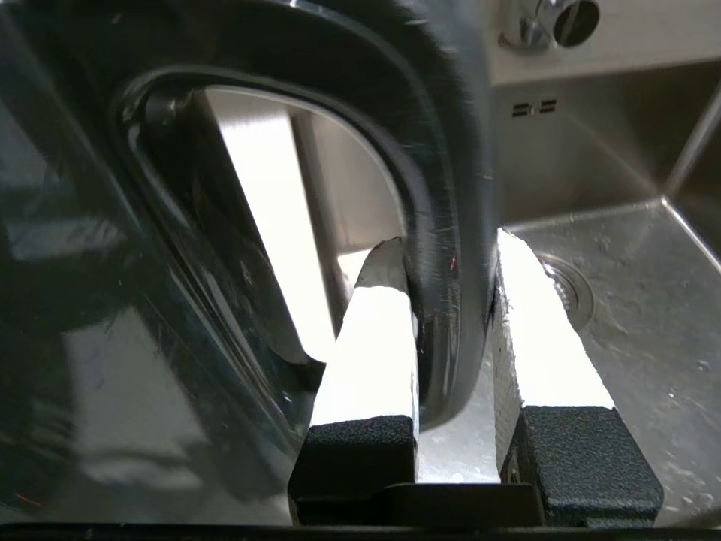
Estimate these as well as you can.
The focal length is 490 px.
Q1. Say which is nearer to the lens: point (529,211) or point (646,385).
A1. Point (646,385).

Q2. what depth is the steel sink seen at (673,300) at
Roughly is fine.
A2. About 22 inches.

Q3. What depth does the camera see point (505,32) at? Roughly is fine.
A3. About 19 inches.

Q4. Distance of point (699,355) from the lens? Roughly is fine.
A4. About 20 inches.

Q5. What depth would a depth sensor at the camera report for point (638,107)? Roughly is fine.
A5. About 21 inches.

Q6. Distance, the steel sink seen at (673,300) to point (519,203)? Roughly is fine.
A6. About 9 inches.

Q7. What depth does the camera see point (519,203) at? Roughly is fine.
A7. About 24 inches.

